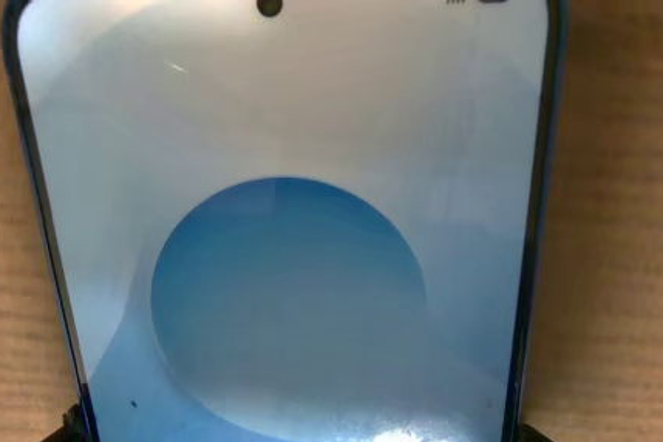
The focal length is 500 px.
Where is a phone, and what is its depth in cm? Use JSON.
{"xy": [288, 146], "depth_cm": 6.9}
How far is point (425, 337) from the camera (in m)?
0.08
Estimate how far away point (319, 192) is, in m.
0.07
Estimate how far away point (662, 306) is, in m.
0.08
